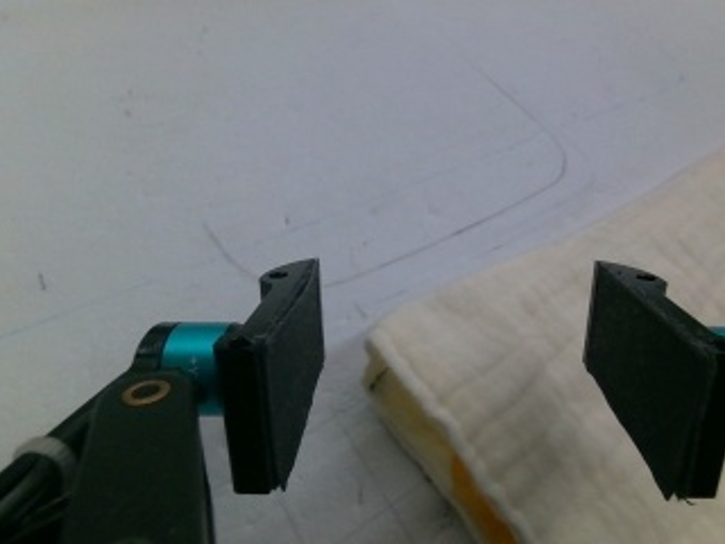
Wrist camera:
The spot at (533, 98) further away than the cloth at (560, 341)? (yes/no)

Yes.

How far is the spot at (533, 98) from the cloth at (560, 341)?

That's roughly 0.139 metres.

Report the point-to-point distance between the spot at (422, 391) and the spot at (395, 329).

Looks like 0.018 metres.

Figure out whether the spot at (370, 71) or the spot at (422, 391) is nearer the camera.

It looks like the spot at (422, 391) is nearer.

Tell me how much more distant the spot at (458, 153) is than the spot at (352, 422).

About 0.069 metres further away.

